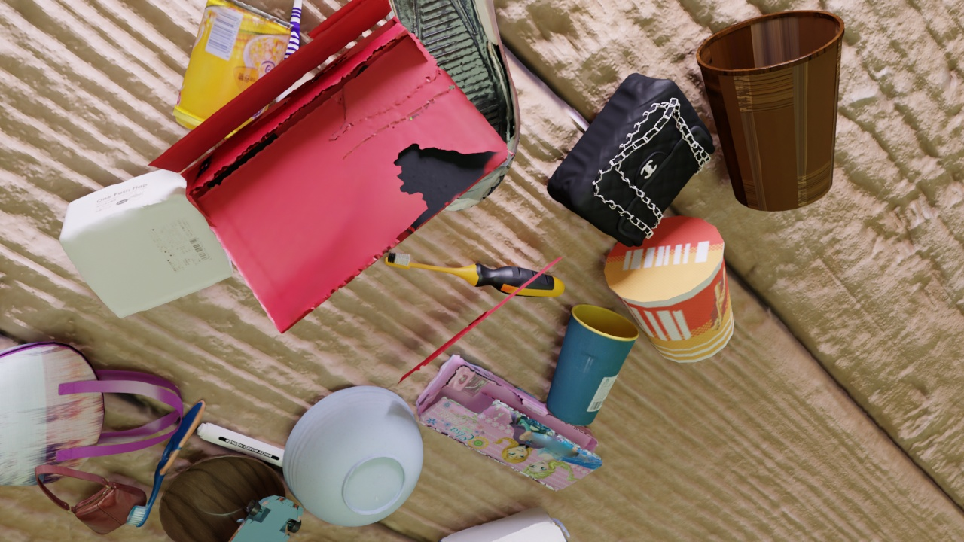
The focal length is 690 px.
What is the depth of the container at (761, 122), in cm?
71.0
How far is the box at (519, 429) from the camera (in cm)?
78.2
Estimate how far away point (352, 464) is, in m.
0.67
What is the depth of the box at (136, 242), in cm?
59.2
